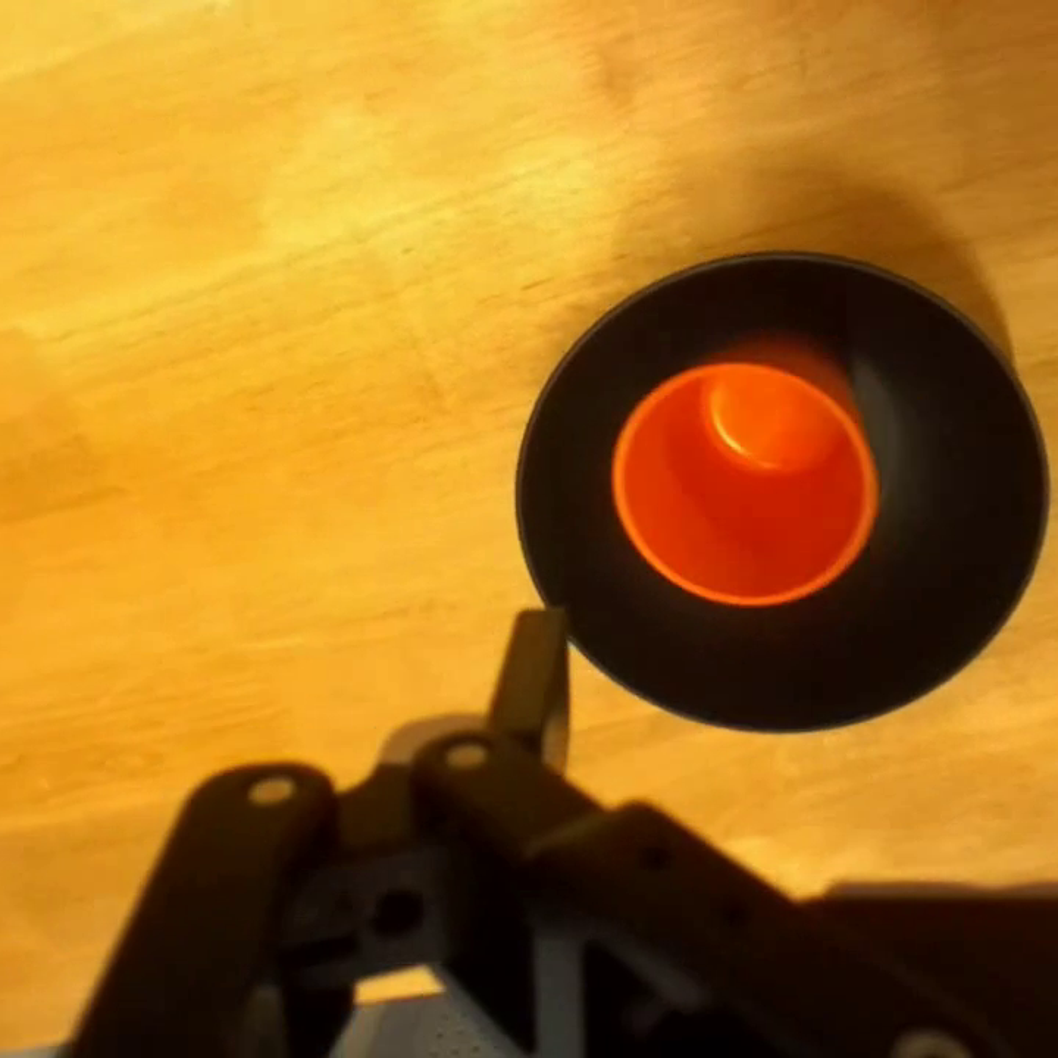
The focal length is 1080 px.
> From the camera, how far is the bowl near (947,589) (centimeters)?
38.6 centimeters.
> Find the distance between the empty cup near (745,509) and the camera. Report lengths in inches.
15.3 inches.
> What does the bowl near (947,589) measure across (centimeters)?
17.3 centimeters.
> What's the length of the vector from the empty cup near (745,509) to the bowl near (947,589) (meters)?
0.078 meters.
